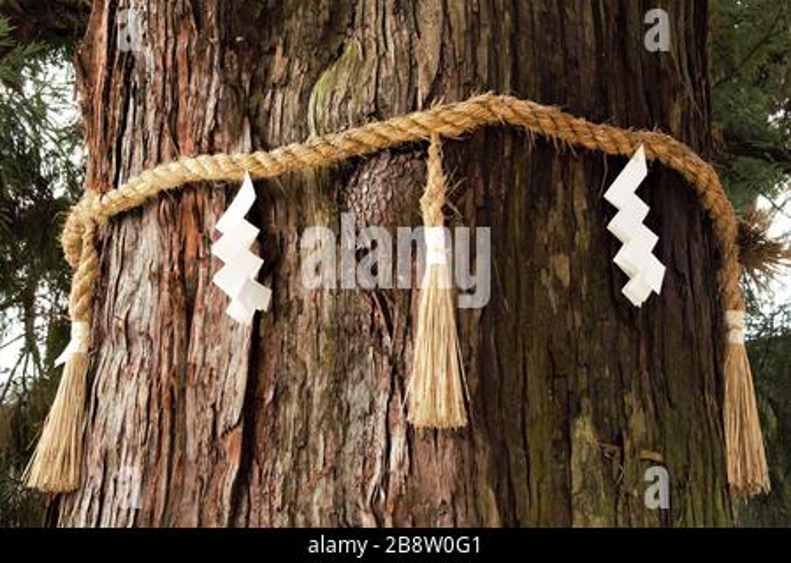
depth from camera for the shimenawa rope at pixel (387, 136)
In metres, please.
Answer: 3.226 metres
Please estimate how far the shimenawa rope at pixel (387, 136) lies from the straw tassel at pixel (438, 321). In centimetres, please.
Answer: 37.4 centimetres
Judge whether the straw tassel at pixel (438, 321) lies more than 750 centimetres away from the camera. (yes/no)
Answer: No
